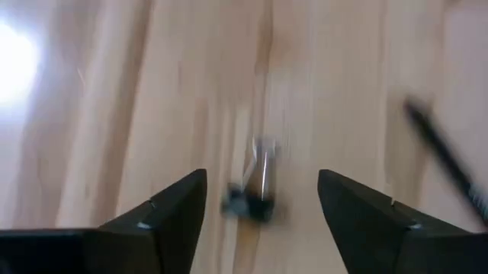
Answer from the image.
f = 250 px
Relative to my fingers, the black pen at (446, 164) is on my right.
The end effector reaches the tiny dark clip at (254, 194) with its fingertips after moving 0 cm to the left, 4 cm down and 6 cm forward.
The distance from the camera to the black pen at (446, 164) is 17 cm.
